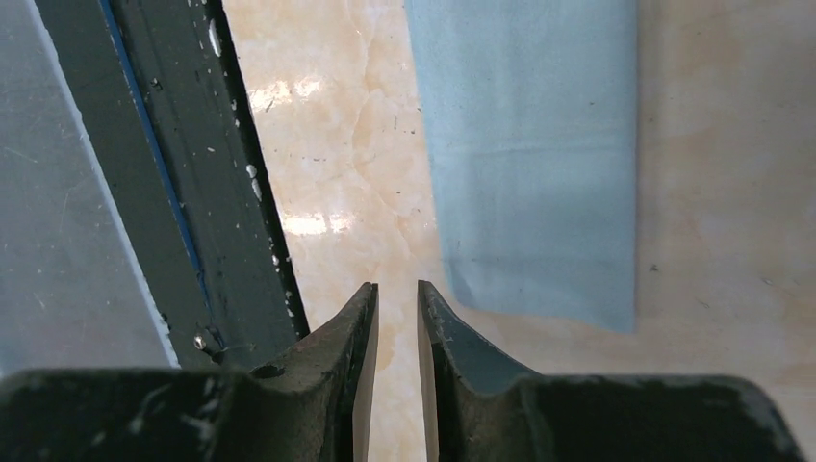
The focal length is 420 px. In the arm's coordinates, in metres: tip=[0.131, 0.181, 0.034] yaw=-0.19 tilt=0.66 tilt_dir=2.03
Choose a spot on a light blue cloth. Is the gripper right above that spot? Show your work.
Light blue cloth: at (528, 62)
Where the gripper would land: (426, 262)
Error right in the image ≈ 0.034 m
Error up in the image ≈ 0.077 m
Image right, in the arm's axes = (cos(yaw), sin(yaw)) = (cos(-0.19), sin(-0.19)) = (0.982, -0.189)
Image up, in the arm's axes = (-sin(yaw), cos(yaw)) = (0.189, 0.982)
Move = error right * image right + error up * image up = 0.034 * (0.982, -0.189) + 0.077 * (0.189, 0.982) = (0.048, 0.069) m
Goal = tip + move = (0.131, 0.181) + (0.048, 0.069) = (0.179, 0.250) m
Distance to move = sqrt(0.048^2 + 0.069^2) = 0.084 m
Lined up (within 0.02 m)? 0.084 >= 0.02, so no
